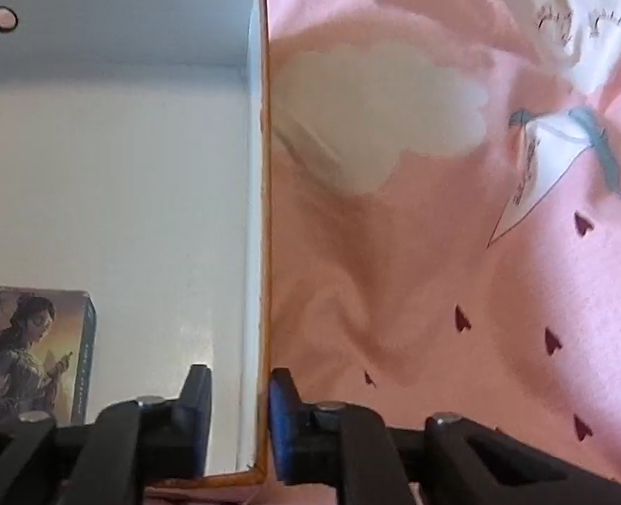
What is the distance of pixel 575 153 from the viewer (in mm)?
308

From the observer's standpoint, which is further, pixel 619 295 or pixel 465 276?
pixel 465 276

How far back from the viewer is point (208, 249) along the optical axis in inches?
12.04

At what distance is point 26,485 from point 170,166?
28.3cm

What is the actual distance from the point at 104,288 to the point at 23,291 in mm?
48

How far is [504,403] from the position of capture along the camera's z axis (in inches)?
10.57

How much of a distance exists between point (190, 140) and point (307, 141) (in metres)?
0.081

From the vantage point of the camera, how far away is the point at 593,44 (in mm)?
503

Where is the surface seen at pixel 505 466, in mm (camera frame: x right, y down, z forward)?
(32, 33, 76)

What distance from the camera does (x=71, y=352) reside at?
23.6cm

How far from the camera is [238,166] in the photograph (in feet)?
1.115

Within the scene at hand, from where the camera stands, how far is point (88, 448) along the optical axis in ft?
0.251

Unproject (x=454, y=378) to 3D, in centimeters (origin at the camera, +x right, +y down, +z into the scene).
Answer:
(8.0, 6.8, 28.1)

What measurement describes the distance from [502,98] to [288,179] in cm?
15.4

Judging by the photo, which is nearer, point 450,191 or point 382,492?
point 382,492

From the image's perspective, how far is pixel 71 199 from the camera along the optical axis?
0.303 meters

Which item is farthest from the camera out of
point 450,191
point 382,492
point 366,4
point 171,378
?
point 366,4

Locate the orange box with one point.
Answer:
[265,201]
